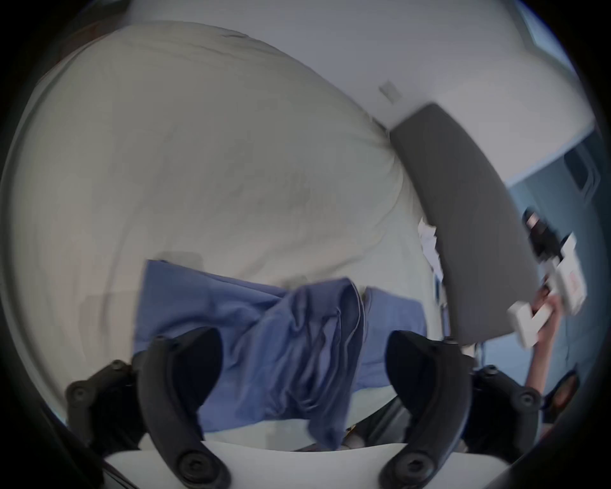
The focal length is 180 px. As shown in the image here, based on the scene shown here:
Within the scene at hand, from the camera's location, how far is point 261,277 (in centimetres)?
19.7

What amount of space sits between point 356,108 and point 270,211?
1085 millimetres

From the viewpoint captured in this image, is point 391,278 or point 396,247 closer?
point 391,278

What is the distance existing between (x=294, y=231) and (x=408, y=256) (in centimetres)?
43.9

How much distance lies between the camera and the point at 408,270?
0.482 m

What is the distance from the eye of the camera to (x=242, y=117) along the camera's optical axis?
0.256 m

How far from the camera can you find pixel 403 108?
0.971 metres

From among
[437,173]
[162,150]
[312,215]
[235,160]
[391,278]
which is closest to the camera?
[162,150]

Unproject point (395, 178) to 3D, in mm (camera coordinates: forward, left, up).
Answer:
(727, -407, 303)

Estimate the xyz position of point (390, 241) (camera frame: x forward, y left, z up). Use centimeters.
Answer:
(44.8, -22.5, 0.9)

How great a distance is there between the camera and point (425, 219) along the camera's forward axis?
0.840m

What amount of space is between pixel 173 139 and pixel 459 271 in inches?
40.63

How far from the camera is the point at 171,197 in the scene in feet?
0.515

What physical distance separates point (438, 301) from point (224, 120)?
92.1 cm

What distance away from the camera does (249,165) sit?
0.236 m

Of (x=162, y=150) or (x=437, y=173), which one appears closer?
(x=162, y=150)

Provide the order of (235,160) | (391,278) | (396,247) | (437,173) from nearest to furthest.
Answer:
(235,160) → (391,278) → (396,247) → (437,173)

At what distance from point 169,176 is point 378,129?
129.5 centimetres

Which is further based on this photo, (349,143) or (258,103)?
(349,143)

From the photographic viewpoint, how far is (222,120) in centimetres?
22.8

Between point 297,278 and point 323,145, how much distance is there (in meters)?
0.332

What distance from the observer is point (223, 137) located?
22.1 centimetres

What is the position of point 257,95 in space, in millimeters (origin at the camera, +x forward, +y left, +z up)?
(306, 109, 338)
